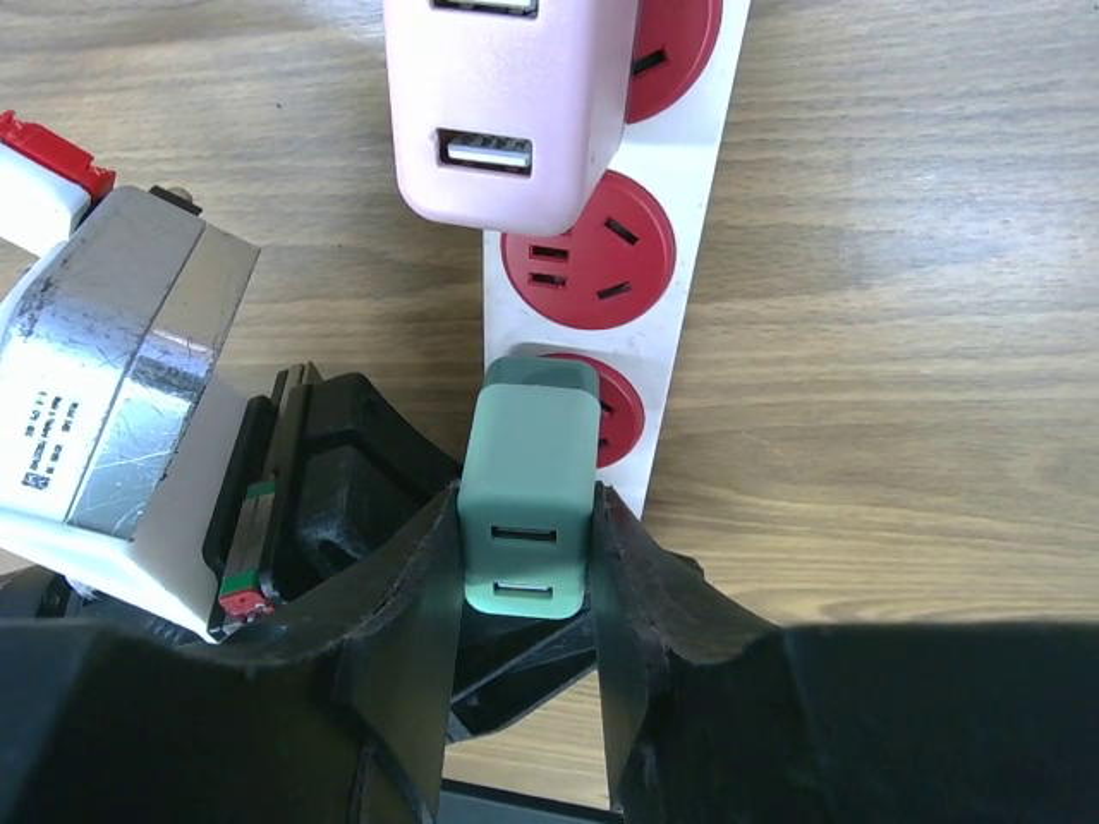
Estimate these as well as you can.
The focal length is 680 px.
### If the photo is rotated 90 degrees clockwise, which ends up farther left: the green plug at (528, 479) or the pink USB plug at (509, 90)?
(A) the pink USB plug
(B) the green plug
B

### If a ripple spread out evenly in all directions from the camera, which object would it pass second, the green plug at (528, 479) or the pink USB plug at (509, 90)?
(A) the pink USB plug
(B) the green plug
B

